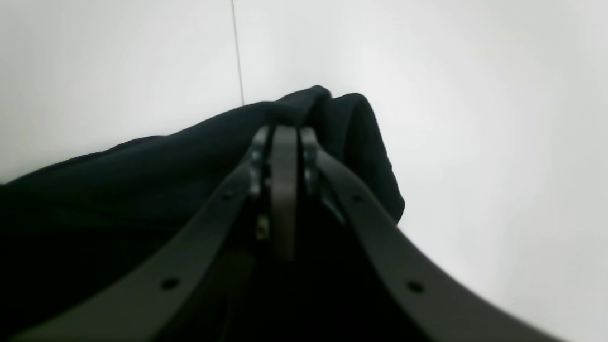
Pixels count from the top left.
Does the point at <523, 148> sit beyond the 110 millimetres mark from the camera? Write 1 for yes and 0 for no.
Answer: 1
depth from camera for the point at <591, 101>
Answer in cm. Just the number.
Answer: 26.0
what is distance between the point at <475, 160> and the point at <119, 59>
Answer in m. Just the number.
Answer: 0.317
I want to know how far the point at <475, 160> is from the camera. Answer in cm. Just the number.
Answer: 25.3
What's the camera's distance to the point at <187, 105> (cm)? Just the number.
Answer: 25.5
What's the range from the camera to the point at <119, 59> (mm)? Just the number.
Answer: 267
